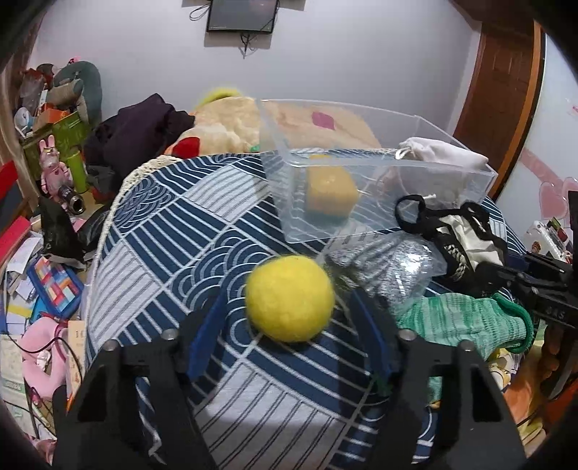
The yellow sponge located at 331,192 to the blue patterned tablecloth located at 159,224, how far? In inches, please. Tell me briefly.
About 5.9 inches, straight-line.
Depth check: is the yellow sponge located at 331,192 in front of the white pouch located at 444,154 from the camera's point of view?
Yep.
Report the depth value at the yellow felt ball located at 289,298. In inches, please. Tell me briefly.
Maybe 4.0 inches.
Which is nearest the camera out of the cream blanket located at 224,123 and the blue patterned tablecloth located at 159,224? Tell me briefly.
I'd say the blue patterned tablecloth.
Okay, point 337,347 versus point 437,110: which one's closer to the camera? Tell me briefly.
That's point 337,347.
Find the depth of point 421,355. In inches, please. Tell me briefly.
Around 2.4 inches.
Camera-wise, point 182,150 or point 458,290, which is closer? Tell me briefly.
The closer one is point 458,290.
